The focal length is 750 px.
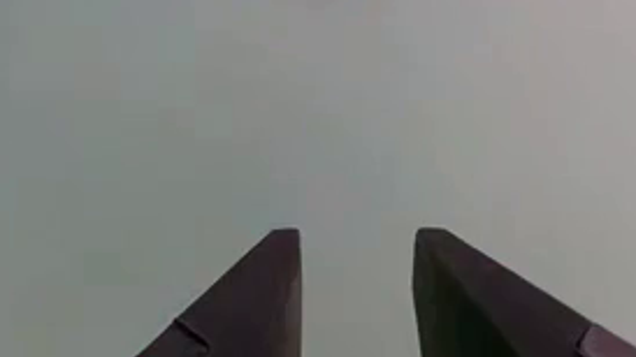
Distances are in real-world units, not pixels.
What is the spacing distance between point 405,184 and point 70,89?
11.5 centimetres

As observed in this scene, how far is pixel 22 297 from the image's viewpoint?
23.0cm

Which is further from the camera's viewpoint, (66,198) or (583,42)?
(583,42)

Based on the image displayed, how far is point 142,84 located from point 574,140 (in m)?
0.156

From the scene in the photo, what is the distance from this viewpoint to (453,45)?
0.883 ft

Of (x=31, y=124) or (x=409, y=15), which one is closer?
(x=31, y=124)

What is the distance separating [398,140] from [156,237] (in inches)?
3.45

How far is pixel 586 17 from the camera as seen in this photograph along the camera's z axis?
283 mm

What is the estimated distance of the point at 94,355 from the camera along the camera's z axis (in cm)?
23.4

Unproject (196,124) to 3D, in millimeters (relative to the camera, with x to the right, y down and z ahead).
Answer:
(-40, -18, 245)

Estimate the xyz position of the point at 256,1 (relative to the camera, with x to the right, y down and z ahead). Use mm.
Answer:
(-21, -60, 252)

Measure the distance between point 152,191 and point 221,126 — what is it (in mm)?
31

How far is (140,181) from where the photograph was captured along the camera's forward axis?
0.240 m

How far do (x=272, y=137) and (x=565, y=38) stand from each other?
117 mm

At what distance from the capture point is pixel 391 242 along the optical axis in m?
0.260

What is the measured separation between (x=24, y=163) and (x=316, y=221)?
0.094m

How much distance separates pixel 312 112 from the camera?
0.255 meters

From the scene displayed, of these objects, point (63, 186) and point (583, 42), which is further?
point (583, 42)

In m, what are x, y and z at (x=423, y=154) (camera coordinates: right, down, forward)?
(0.036, -0.009, 0.264)

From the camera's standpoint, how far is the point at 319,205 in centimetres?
25.4

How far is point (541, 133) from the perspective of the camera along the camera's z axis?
27.6 cm
